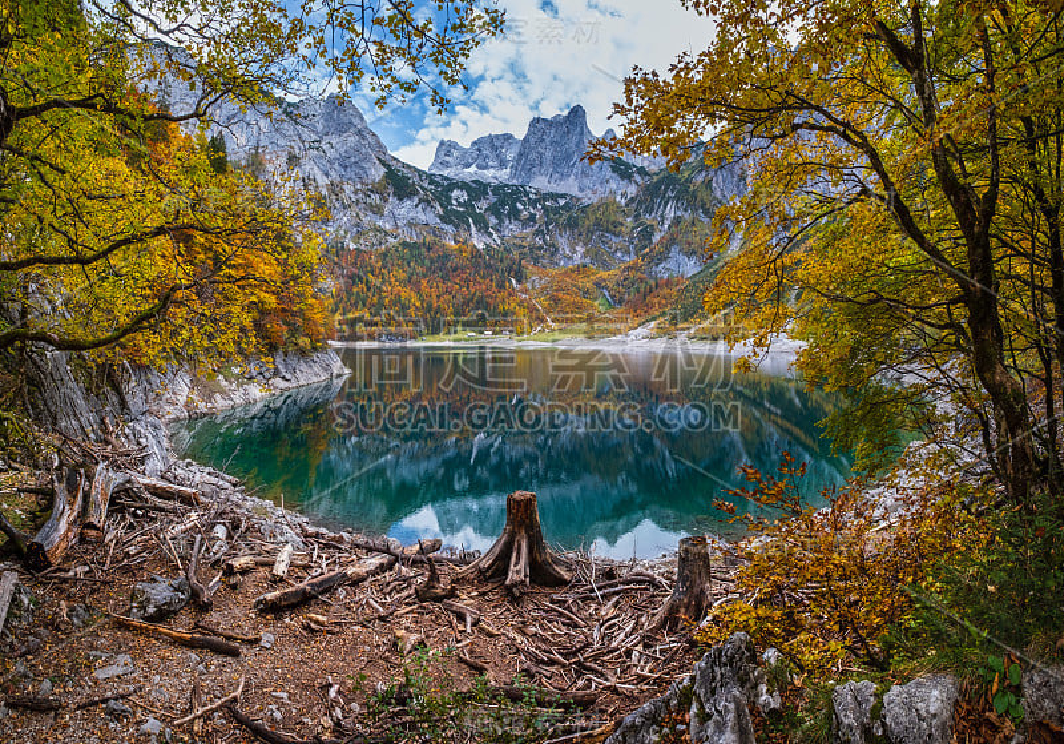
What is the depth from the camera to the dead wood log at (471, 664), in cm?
539.1
